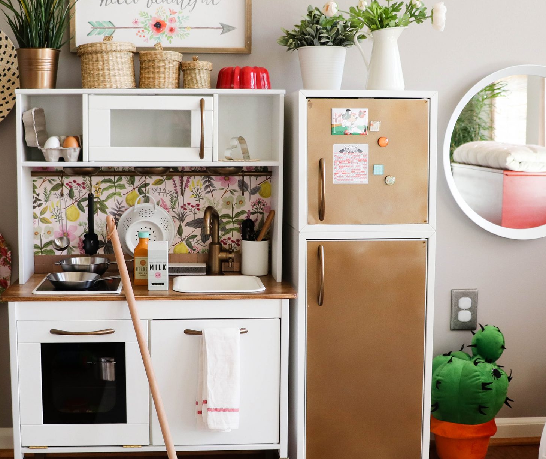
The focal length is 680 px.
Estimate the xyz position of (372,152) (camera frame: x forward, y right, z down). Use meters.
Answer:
(2.46, 0.36, -0.28)

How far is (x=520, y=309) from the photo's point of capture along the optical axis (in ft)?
10.1

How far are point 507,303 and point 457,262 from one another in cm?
30

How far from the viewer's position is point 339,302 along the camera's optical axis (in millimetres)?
2496

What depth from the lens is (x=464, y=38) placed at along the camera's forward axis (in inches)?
114

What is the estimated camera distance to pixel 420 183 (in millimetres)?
2510

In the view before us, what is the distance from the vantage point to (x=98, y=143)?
2504 mm

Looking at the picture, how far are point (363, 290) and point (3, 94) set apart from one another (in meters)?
1.60

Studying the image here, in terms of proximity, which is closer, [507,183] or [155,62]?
[155,62]

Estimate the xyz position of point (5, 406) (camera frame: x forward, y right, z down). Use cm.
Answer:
(284, -116, 76)

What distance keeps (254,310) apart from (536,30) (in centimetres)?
173

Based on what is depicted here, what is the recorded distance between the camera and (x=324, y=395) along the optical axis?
251 centimetres

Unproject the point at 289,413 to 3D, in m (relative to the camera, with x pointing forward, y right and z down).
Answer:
(2.63, 0.06, 0.72)

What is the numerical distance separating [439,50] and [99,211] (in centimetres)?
158

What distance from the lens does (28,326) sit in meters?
2.30

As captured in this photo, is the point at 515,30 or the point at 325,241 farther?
the point at 515,30

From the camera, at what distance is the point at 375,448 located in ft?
8.42

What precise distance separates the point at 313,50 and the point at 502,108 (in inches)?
36.3

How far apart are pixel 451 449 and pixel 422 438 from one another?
0.95 ft

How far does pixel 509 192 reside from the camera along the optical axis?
2.99 metres

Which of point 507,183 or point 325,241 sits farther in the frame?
point 507,183
